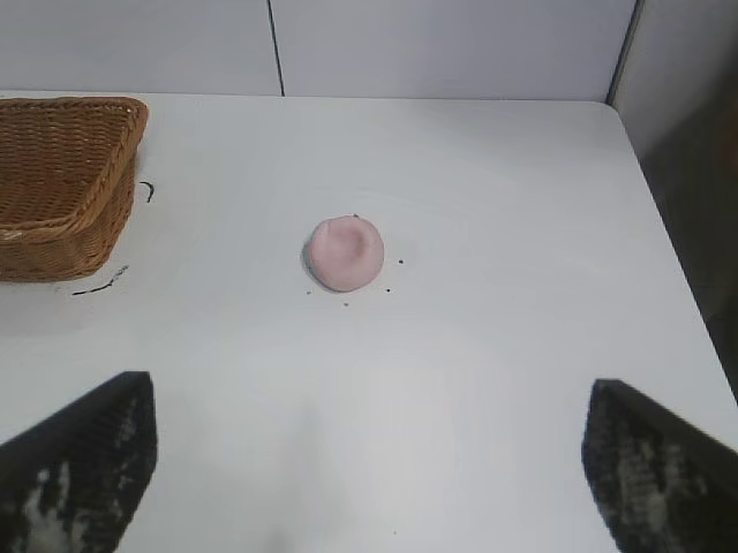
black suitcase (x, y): No black suitcase visible
the surface at (209, 356) depth estimate: 43.5 centimeters
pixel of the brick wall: Not visible
